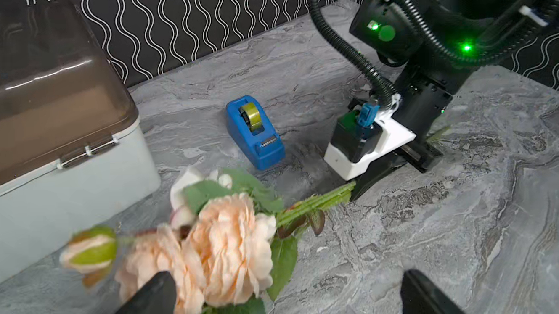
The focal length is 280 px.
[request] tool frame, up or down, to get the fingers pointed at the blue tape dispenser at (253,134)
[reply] Down.
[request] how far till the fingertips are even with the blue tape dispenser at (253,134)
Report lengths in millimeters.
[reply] ~311 millimeters.
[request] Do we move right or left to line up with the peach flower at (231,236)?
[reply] Left.
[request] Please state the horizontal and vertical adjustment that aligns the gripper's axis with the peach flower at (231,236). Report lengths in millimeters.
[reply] Left: 42 millimeters and down: 68 millimeters.
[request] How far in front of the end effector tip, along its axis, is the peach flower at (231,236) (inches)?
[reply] ~3.0 inches.
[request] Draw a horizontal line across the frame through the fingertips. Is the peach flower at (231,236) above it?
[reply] Yes.
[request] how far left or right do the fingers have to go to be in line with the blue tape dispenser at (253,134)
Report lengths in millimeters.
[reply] Left: 59 millimeters.
